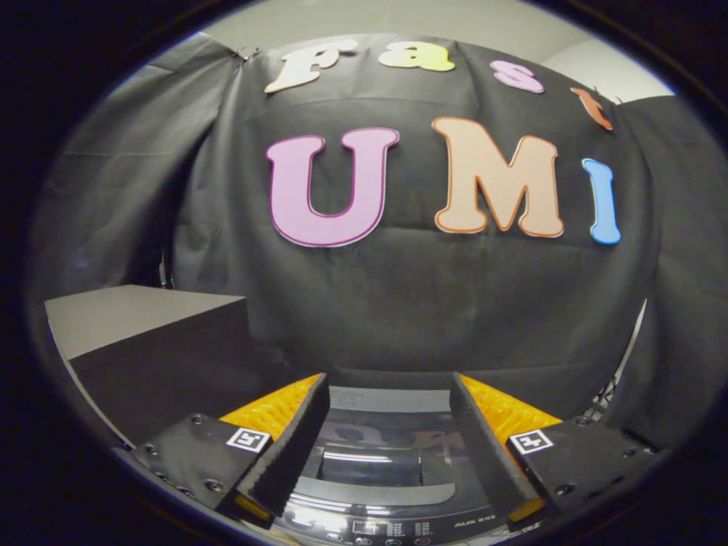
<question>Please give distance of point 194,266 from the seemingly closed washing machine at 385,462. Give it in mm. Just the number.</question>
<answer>650</answer>
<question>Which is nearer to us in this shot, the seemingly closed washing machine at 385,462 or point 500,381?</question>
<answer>seemingly closed washing machine at 385,462</answer>
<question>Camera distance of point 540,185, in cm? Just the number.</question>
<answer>41.6</answer>
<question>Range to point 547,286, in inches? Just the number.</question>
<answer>18.0</answer>
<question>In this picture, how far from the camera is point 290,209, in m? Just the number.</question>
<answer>0.519</answer>
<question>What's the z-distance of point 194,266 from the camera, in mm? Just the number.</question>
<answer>551</answer>
